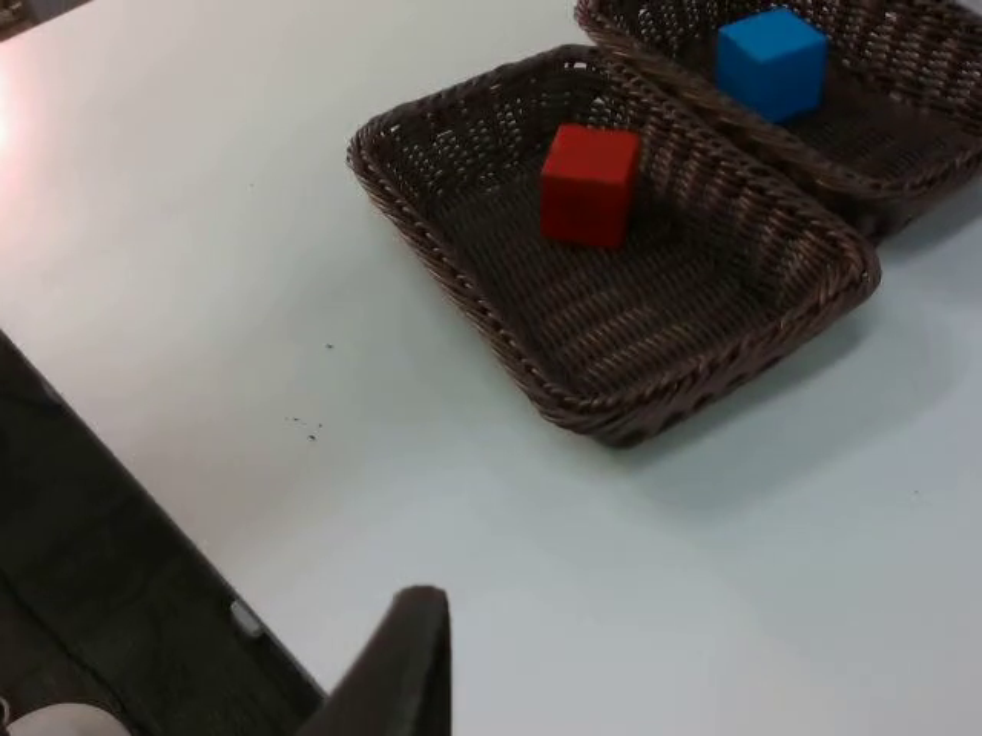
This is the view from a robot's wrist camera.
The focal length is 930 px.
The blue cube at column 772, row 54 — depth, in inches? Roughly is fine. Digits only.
23

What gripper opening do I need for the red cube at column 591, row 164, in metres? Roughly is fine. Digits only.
0.05

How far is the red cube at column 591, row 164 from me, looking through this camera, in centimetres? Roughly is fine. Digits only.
54

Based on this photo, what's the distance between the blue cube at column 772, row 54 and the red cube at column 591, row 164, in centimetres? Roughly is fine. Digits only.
15

